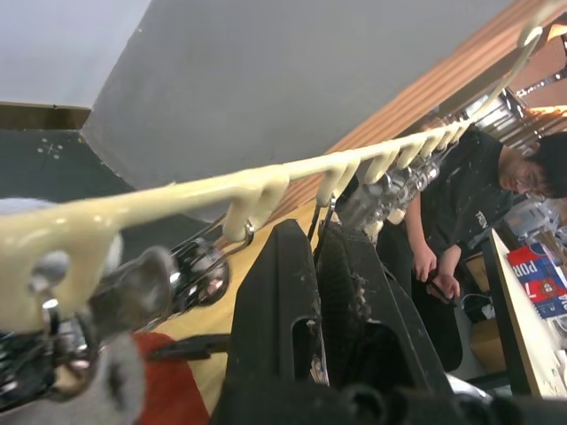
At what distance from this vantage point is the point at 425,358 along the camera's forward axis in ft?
0.198

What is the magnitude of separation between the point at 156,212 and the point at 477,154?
3.839 feet

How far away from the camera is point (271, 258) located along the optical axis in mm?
75

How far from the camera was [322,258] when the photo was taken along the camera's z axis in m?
0.085

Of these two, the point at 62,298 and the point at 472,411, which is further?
the point at 62,298

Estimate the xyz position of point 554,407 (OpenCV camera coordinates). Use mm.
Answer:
(42, 30, 54)

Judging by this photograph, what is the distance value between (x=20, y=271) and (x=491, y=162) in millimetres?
1206

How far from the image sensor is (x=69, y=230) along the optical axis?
70 mm

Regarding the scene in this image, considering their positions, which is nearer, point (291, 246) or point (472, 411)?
point (472, 411)

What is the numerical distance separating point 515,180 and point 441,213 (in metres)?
0.228

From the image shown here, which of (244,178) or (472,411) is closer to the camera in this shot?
(472,411)

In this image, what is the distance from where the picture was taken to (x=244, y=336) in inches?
2.42

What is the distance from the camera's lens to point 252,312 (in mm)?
64

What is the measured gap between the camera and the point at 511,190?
1.067 meters

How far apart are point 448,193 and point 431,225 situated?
12.0 cm

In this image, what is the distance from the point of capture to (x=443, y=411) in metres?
0.050

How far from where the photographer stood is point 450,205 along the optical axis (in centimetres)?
112.6

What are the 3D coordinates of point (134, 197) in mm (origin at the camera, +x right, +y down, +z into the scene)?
(-32, -3, 75)

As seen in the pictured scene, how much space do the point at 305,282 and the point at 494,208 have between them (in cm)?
126.0

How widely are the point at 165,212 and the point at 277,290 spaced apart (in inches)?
1.19

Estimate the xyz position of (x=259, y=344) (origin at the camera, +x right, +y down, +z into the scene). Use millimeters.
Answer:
(-4, 23, 61)
